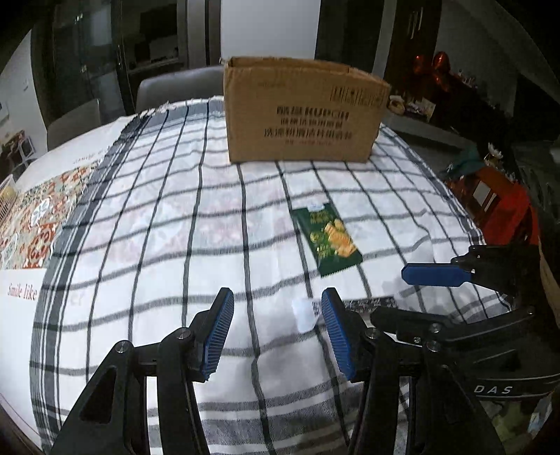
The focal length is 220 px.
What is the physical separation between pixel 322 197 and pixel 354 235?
0.068 m

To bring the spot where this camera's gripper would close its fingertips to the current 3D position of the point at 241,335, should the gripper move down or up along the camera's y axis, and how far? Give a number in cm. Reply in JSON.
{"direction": "down", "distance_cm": 4.7}

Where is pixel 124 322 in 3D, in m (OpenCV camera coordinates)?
(-0.149, 0.083, 0.159)

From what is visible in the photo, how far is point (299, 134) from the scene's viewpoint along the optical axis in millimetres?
284

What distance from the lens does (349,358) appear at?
2.67 inches

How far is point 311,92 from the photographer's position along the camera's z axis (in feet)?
0.753

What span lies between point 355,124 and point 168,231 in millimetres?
296

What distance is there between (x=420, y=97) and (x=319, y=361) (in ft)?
9.737

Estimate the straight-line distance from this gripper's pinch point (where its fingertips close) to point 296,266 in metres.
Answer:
0.083

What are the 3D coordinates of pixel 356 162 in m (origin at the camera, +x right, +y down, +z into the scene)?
(0.137, -0.131, 0.339)

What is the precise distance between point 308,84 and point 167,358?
296mm

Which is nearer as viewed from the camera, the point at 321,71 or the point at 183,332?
the point at 183,332

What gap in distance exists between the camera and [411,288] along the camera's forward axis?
0.199 m

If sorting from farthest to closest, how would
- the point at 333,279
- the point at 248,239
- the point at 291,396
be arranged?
the point at 248,239 > the point at 333,279 > the point at 291,396

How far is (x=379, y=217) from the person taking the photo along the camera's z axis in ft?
0.859

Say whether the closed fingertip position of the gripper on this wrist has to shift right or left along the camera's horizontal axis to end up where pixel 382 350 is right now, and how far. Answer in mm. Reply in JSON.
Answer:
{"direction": "right", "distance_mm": 39}

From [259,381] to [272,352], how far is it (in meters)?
0.027

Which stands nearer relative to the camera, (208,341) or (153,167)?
(208,341)

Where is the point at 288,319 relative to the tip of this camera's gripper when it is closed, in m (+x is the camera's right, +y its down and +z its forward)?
(0.010, 0.036, 0.047)

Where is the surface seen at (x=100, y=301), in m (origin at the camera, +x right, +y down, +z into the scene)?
(-0.192, 0.069, 0.167)

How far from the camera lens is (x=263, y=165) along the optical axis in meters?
0.314

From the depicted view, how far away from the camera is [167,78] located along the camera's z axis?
1.700 ft

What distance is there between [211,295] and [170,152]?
0.964 feet

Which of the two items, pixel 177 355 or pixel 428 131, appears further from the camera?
pixel 428 131

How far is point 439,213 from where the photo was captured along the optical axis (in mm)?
278

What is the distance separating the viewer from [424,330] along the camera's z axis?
89mm

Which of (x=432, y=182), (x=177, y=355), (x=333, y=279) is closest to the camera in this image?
(x=177, y=355)
